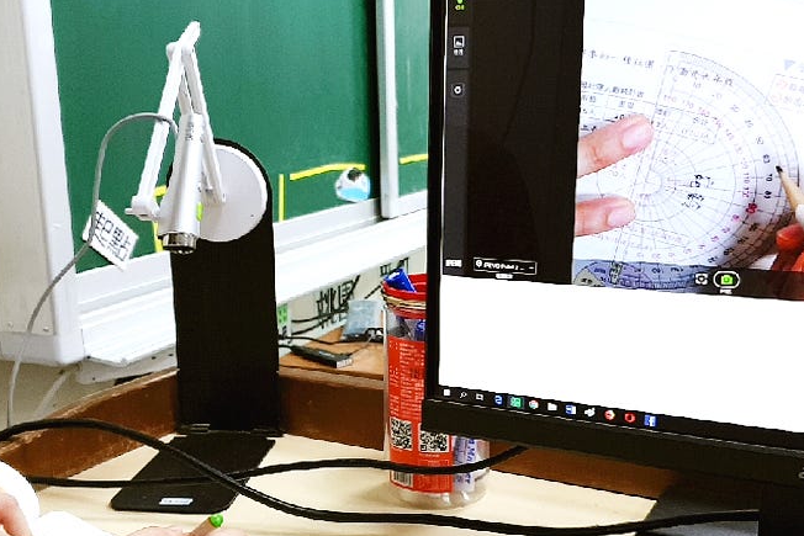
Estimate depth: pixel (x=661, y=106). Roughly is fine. 80 centimeters
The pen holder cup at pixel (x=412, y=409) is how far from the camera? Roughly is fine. 96 centimeters
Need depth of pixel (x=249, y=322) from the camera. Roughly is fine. 112 centimeters
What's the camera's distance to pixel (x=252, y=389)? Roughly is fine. 113 centimeters
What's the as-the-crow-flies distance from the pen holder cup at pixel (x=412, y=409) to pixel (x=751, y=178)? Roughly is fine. 31 centimeters
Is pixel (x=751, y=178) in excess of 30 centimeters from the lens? yes
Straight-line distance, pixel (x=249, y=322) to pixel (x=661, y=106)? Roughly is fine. 45 centimeters
